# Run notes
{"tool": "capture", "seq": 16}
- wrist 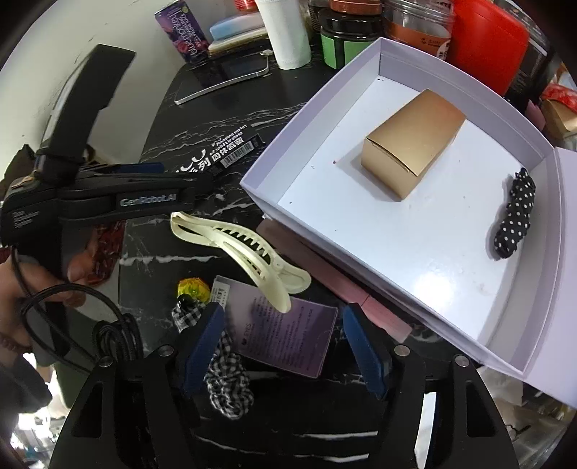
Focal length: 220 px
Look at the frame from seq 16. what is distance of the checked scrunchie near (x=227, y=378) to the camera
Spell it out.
Thirteen centimetres

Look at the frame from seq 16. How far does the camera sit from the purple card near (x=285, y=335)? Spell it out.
Fourteen centimetres

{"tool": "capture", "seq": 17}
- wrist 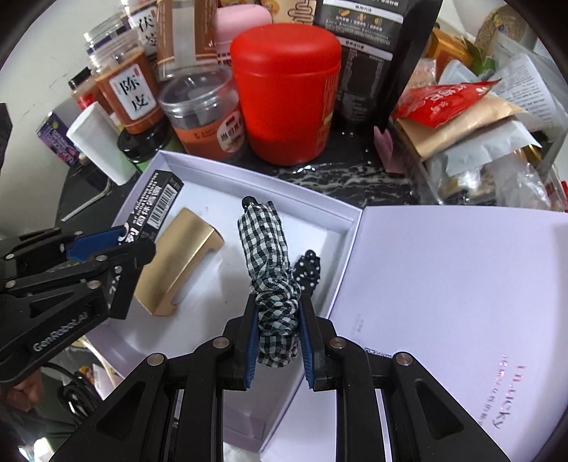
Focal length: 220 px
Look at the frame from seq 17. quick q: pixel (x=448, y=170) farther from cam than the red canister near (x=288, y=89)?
Yes

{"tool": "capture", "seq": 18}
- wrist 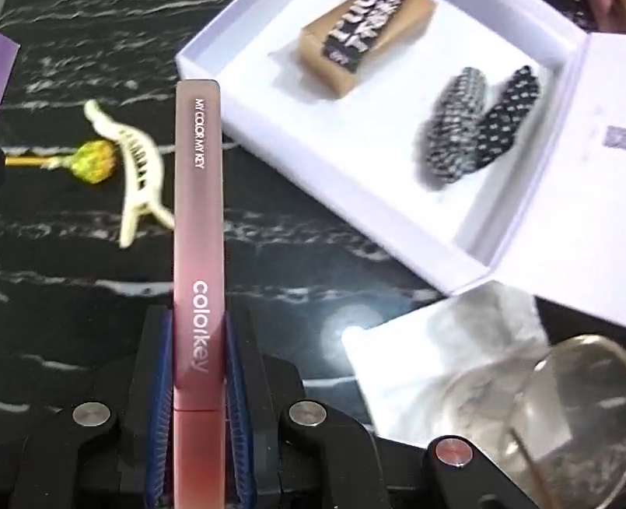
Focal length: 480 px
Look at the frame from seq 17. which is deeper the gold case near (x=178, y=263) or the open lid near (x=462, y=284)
The gold case

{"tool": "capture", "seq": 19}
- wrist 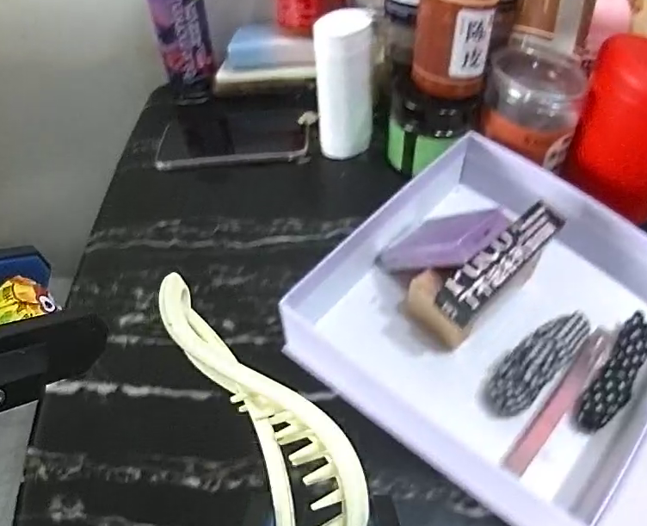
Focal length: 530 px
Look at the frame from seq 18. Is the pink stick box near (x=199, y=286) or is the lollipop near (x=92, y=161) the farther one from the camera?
The lollipop

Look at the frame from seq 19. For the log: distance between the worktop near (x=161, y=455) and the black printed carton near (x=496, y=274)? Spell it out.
Twenty-four centimetres

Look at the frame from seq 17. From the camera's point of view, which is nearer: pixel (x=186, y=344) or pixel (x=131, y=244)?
Pixel (x=131, y=244)

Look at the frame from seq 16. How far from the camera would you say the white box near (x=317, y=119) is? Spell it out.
Fifteen centimetres

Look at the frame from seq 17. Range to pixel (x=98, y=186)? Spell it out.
Twenty-six centimetres

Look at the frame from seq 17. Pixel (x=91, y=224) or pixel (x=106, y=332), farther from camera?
Pixel (x=91, y=224)

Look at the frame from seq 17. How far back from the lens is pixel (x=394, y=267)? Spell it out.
Thirteen centimetres

